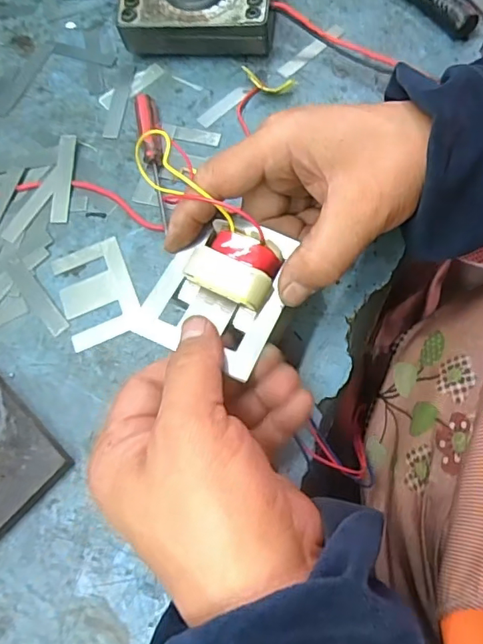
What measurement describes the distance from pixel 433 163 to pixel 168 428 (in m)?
0.171

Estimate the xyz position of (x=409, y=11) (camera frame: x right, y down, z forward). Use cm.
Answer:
(13.3, -24.6, 37.6)

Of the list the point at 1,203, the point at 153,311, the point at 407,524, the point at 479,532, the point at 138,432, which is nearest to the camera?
the point at 479,532

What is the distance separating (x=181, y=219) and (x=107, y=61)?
0.207 m

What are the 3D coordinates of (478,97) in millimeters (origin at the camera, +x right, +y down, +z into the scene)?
(123, -117, 247)

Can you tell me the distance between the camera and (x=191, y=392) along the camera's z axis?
0.715ft

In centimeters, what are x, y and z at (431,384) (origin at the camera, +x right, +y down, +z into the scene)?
(11.5, 3.7, 30.6)

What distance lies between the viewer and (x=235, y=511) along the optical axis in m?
0.194

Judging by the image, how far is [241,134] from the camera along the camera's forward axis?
0.360 metres

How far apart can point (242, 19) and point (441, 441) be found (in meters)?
0.304

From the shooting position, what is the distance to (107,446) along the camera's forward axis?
0.770 ft

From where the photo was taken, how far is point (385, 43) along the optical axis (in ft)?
1.215

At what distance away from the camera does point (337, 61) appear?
366 millimetres

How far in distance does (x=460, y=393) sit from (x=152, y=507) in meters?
0.181

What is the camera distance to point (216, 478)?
198 mm

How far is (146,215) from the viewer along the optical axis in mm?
348

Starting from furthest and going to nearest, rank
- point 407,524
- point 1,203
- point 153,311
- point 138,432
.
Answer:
point 1,203 → point 407,524 → point 153,311 → point 138,432

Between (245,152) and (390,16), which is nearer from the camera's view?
(245,152)

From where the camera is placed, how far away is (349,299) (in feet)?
1.010

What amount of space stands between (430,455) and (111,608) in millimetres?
183

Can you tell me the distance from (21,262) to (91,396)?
0.104 m

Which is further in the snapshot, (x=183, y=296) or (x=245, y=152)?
(x=183, y=296)

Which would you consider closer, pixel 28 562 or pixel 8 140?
pixel 28 562
